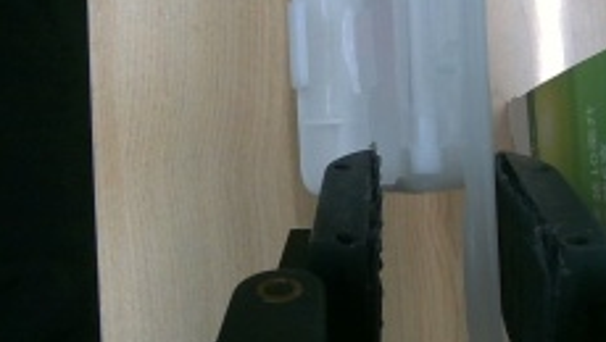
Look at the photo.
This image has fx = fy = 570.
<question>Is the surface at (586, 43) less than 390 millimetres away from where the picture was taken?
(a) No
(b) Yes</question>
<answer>(b)</answer>
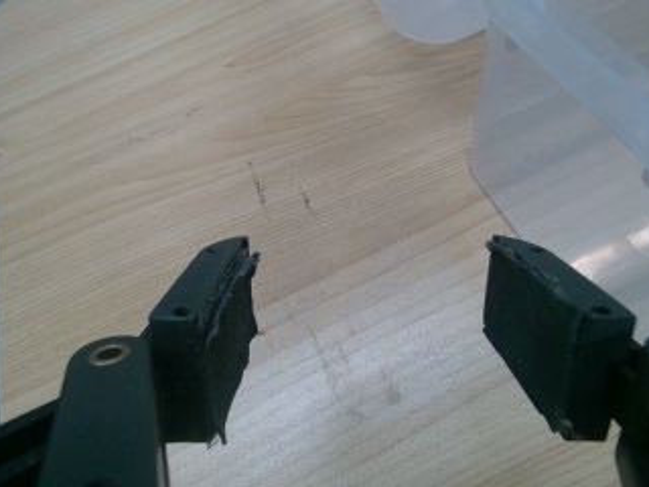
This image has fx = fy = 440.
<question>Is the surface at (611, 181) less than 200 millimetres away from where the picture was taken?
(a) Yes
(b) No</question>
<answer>(a)</answer>
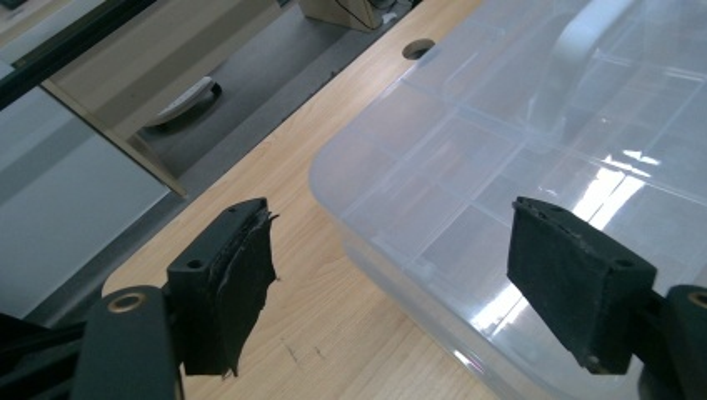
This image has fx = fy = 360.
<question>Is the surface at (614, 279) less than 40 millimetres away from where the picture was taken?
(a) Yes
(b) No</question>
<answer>(b)</answer>
